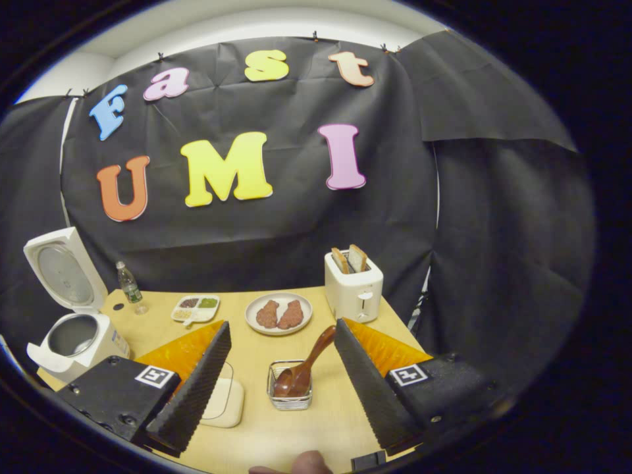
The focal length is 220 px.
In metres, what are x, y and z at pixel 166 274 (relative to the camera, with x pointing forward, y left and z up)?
(0.775, 0.674, -0.195)

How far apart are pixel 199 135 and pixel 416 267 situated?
1.232 m

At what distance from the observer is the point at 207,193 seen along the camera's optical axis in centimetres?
76.3

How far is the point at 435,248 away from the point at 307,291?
689 millimetres

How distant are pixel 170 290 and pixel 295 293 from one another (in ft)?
2.075

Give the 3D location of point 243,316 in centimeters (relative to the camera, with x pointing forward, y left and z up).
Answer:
(60.0, 22.3, -28.9)

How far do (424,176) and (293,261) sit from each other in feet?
2.510

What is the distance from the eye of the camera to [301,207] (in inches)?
33.09

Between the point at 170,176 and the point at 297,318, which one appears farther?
the point at 170,176

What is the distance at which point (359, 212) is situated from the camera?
88.7 centimetres

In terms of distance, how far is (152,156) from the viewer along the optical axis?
2.123 feet

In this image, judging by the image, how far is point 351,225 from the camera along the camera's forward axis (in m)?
0.896

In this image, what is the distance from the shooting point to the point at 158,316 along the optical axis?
54.1 cm

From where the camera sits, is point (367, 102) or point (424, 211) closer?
point (367, 102)

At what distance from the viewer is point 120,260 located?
2.261 ft

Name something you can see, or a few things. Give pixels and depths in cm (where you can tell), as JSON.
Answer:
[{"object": "bottle", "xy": [128, 284], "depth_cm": 48.7}, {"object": "cream square container", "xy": [233, 401]}, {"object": "wire chopstick holder", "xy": [289, 401]}, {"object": "divided dish", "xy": [195, 307], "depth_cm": 61.0}, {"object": "cooker", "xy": [82, 339]}]

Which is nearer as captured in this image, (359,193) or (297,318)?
(297,318)

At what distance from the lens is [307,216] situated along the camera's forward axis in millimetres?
854
